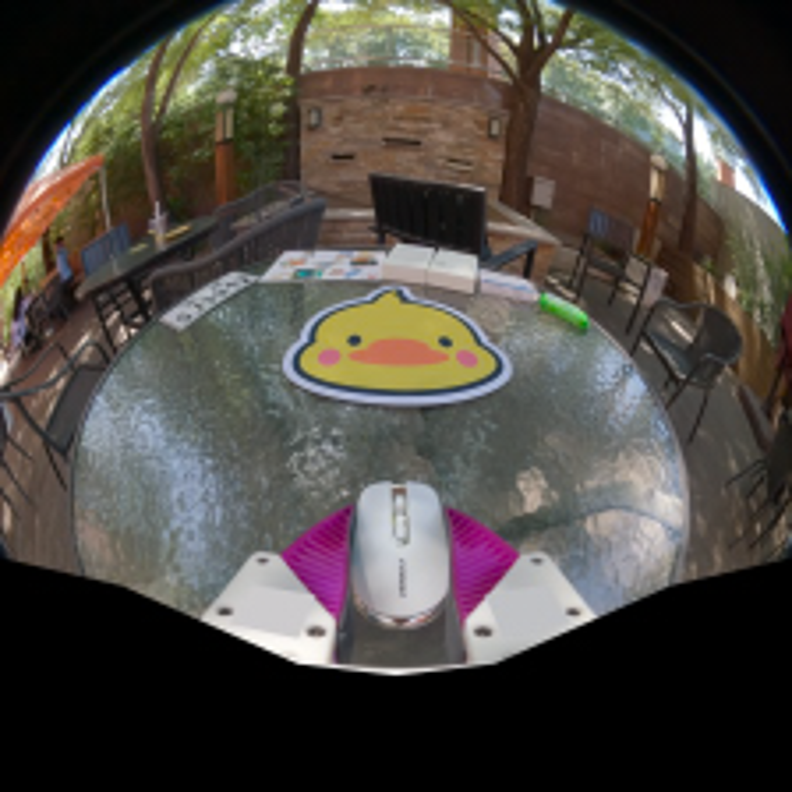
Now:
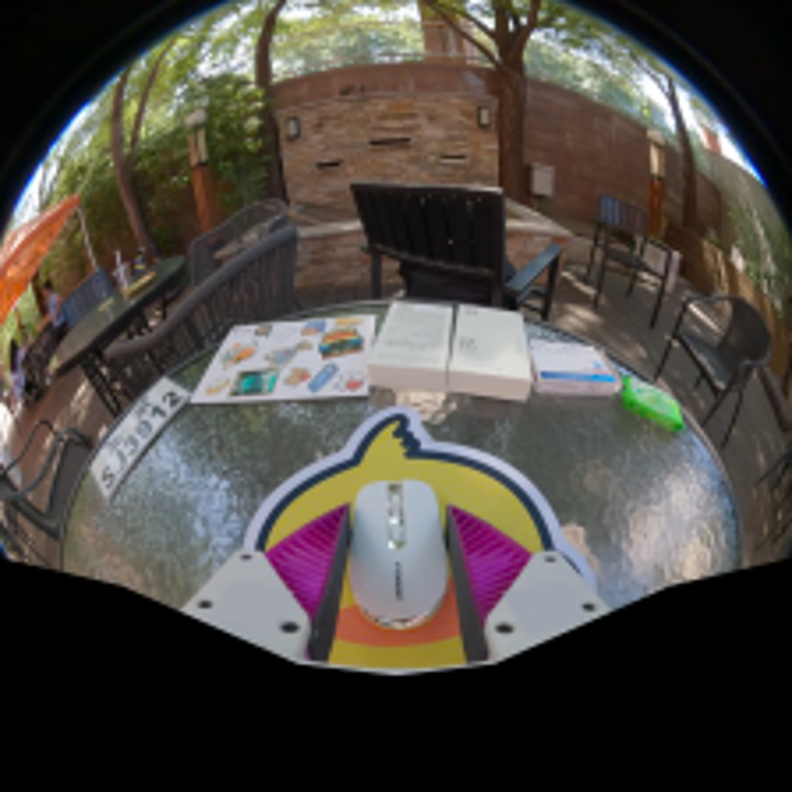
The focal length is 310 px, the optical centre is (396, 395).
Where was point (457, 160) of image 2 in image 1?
[464, 166]
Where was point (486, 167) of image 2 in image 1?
[490, 175]
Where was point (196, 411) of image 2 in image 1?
[265, 284]
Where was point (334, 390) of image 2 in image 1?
[359, 278]
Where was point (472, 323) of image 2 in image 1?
[445, 256]
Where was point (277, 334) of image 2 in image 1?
[319, 255]
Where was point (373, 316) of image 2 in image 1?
[383, 251]
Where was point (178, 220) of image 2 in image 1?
[193, 192]
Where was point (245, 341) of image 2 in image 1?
[297, 256]
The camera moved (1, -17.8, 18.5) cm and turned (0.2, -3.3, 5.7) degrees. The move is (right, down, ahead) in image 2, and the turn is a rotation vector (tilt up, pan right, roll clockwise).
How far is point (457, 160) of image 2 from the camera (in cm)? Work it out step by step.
Match in image 1: (464, 166)
Lens distortion: too large to triangulate
Estimated depth ≈ 285.2 cm
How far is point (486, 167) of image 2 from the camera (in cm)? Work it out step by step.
Match in image 1: (490, 175)
Lens distortion: too large to triangulate
Estimated depth ≈ 289.2 cm
